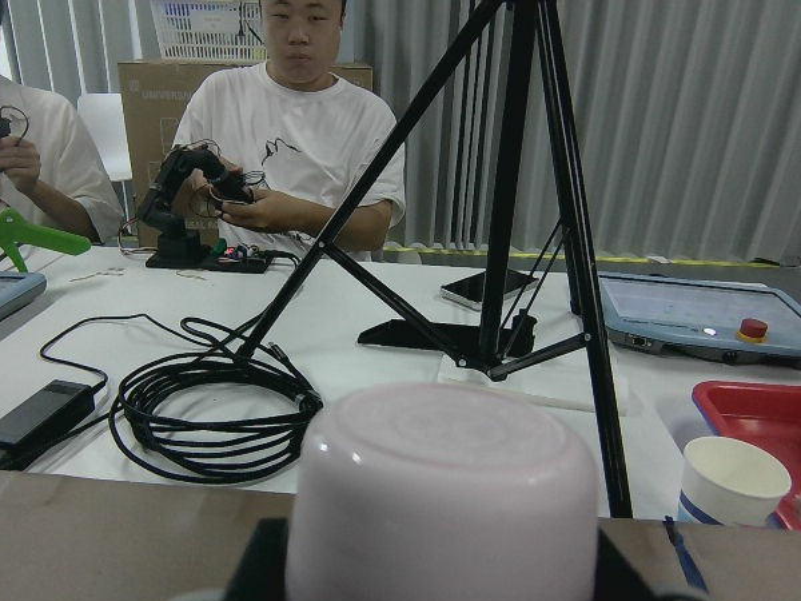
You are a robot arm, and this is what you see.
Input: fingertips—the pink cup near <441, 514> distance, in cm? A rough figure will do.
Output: about 6 cm
